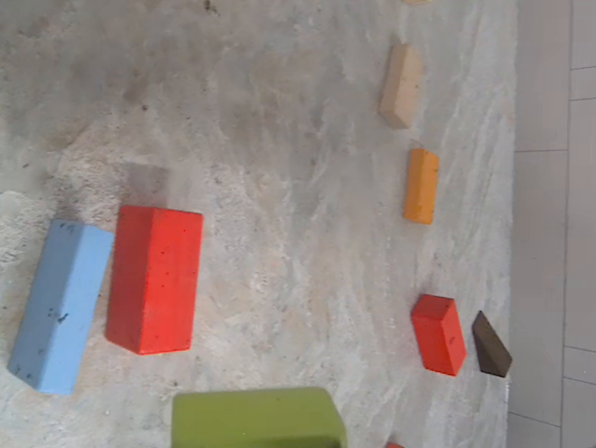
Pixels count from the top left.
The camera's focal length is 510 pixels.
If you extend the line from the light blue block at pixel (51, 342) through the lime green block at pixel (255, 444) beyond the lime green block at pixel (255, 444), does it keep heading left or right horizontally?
right

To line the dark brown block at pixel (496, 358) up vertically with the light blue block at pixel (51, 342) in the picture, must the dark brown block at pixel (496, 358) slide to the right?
no

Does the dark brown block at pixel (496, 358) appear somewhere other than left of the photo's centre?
yes

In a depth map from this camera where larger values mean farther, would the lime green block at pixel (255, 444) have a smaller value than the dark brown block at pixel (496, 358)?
yes

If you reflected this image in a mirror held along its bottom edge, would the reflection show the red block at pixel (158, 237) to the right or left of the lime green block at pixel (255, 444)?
left

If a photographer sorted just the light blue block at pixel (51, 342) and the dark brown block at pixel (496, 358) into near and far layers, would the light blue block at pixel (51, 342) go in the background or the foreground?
the foreground

